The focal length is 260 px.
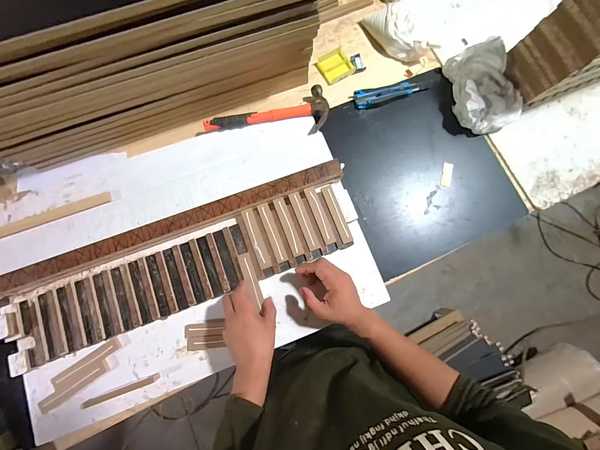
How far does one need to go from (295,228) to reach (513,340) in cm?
143.7

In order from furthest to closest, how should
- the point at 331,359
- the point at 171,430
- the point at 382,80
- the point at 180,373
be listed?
the point at 171,430 > the point at 382,80 > the point at 180,373 > the point at 331,359

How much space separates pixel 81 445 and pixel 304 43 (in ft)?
5.193

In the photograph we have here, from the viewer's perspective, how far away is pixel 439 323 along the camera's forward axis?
118.5 cm

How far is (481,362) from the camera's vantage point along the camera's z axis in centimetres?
95.7

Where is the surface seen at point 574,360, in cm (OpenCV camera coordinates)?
(105.0, 51.8, 98.1)

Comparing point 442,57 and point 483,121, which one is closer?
point 483,121

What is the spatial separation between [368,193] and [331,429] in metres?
0.398

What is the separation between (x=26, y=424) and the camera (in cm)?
42.0

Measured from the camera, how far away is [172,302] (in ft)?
1.455

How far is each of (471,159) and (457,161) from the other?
3.2 centimetres

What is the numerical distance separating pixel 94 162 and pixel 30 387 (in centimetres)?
40.3

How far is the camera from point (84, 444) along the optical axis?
102.4 cm

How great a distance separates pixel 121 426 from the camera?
1.063 meters

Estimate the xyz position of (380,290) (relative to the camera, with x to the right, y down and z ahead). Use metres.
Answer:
(0.147, 0.120, 0.473)

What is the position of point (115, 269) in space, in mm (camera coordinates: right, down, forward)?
(-324, 78, 453)

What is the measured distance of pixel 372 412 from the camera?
0.241 m

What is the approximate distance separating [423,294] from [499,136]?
2.908 feet

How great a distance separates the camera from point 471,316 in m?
1.282

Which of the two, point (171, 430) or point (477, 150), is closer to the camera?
point (477, 150)

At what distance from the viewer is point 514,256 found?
134.2 cm

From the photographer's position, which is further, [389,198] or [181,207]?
[389,198]

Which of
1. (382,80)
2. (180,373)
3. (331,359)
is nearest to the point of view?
(331,359)
